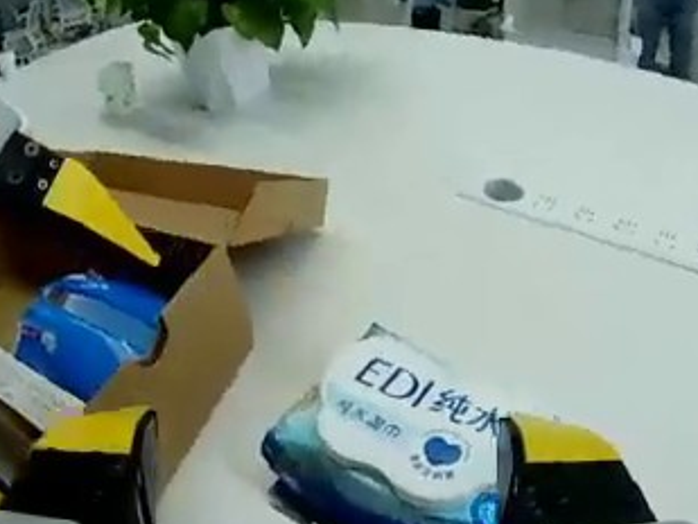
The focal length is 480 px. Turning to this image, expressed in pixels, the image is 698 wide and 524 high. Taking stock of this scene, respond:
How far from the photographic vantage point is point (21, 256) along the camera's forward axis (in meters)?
0.38

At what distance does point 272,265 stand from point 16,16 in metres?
6.14

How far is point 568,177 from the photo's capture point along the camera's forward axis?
1.536 ft

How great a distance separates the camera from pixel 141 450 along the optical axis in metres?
0.08

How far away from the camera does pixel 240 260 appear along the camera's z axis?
1.310 ft

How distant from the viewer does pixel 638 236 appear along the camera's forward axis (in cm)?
38.1

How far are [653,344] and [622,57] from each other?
5.200 ft

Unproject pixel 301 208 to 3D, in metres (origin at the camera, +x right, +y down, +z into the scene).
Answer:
(-0.035, -0.039, 0.348)

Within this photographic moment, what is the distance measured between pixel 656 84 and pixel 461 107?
41.8 cm

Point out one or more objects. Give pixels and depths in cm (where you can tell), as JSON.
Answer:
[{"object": "round cable port", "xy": [504, 190]}, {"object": "box", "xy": [199, 339], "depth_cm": 25.7}, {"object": "pack", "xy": [414, 452], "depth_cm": 18.7}]

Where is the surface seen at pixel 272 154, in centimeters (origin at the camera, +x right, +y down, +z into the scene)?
(-9.1, -12.6, 55.0)

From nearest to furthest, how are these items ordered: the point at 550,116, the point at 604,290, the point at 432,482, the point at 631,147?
the point at 432,482, the point at 604,290, the point at 631,147, the point at 550,116

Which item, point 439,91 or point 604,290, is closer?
point 604,290

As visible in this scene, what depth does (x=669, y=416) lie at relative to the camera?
0.797 ft

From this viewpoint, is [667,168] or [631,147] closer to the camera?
[667,168]

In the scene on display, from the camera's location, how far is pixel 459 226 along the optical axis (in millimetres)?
417

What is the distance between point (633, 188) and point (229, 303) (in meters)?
0.42

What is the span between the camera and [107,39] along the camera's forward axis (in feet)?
4.45
